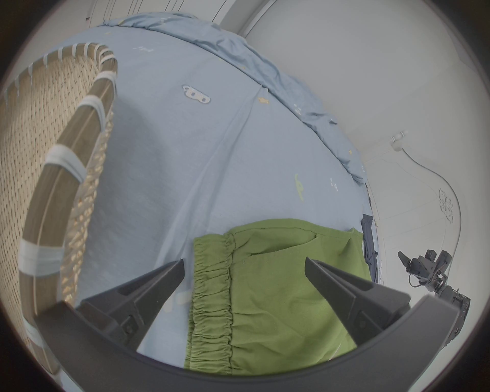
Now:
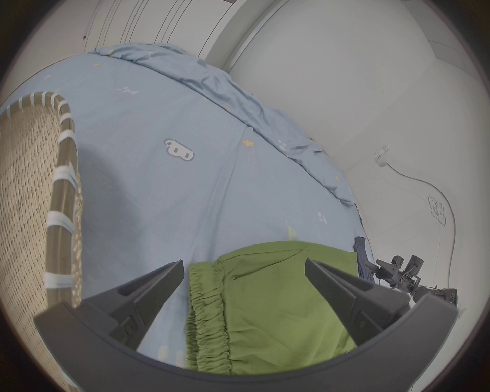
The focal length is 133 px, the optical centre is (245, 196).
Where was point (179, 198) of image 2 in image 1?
[196, 131]
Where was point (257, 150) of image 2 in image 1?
[272, 108]
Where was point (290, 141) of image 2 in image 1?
[306, 106]
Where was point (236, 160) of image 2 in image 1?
[252, 111]
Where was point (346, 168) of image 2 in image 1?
[361, 148]
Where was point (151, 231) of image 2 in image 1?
[166, 153]
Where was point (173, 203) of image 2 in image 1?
[189, 134]
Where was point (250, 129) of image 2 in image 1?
[265, 89]
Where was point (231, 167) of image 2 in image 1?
[247, 116]
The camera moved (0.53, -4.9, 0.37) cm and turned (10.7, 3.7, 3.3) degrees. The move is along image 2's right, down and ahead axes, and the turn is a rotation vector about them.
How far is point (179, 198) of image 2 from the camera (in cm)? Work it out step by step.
Match in image 1: (196, 131)
Lens distortion: too large to triangulate
Estimated depth ≈ 14.6 cm
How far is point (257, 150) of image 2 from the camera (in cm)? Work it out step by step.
Match in image 1: (272, 108)
Lens distortion: too large to triangulate
Estimated depth ≈ 33.2 cm
